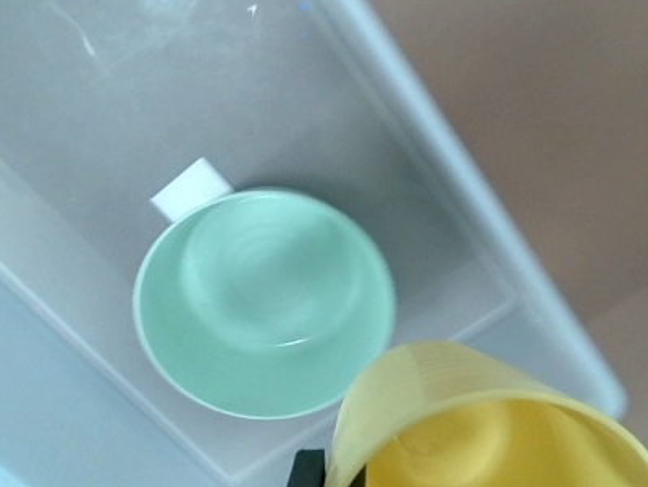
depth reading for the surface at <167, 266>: 337 mm.
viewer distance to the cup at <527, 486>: 189 mm.
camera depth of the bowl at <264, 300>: 349 mm.
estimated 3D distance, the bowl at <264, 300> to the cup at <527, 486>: 192 mm.
